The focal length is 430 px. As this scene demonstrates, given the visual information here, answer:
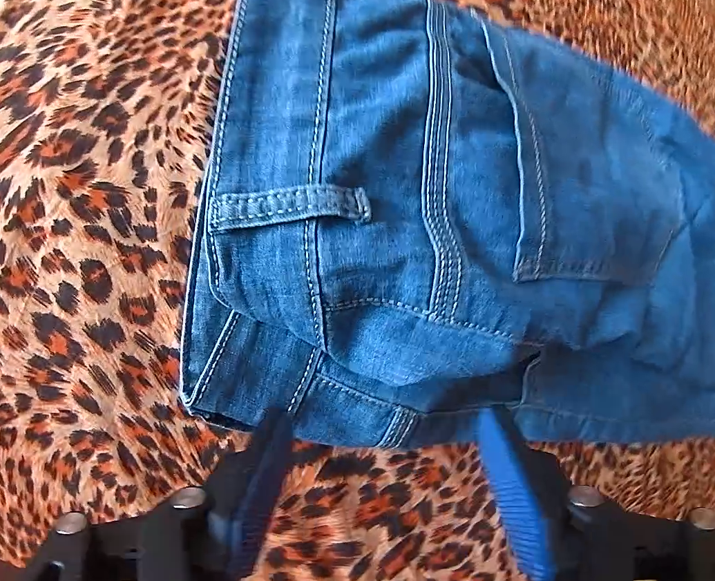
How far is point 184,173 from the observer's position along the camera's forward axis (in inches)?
6.45

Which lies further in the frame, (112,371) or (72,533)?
(112,371)

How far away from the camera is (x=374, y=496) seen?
0.18 metres

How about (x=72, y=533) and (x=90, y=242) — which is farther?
(x=90, y=242)

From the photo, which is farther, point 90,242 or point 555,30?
point 555,30

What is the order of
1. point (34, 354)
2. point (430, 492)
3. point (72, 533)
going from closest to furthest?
1. point (72, 533)
2. point (34, 354)
3. point (430, 492)

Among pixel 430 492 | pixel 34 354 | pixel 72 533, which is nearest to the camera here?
pixel 72 533

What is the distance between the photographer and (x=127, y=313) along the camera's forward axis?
156 mm

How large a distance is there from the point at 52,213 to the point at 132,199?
0.04m

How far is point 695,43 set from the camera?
31.2 cm

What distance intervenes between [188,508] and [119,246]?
0.409 ft

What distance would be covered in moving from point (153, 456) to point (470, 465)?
153 mm

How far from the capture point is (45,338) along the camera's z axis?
145 mm

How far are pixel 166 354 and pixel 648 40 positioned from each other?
452 mm

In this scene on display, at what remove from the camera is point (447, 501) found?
0.639 ft

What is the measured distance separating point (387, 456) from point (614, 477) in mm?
181

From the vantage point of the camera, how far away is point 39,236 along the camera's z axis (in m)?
0.14

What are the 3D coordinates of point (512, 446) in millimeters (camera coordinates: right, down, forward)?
(36, 36, 90)

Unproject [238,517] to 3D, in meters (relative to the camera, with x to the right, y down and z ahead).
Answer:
(-0.022, 0.041, 0.068)

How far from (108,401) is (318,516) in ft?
0.35

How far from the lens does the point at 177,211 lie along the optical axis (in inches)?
6.42

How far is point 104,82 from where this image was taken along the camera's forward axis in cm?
15.3

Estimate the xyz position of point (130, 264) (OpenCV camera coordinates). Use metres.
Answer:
(-0.094, -0.011, 0.157)
